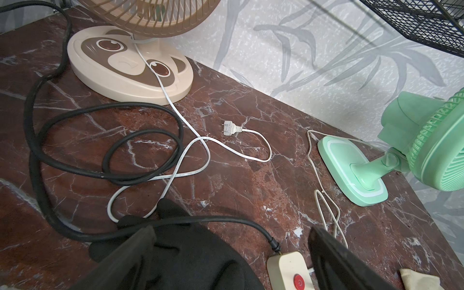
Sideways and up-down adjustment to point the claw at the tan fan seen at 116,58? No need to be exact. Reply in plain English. 0.20 m left and 0.08 m up.
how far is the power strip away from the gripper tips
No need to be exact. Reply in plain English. 0.17 m, roughly.
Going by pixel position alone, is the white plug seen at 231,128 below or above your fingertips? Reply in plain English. In the photo, the white plug seen at 231,128 is above the fingertips.
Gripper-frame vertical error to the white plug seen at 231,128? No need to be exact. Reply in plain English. The gripper's vertical error to the white plug seen at 231,128, expressed in its own frame, is 0.03 m down.
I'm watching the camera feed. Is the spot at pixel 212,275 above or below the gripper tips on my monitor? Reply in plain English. The spot at pixel 212,275 appears below the gripper tips in the image.
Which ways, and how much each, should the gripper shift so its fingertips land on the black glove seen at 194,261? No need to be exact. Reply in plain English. Roughly 0.04 m left, 0.11 m down and 0.05 m forward.
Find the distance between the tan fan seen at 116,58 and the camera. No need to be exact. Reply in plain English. It's about 0.29 m away.
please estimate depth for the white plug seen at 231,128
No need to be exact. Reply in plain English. 0.33 m, roughly.
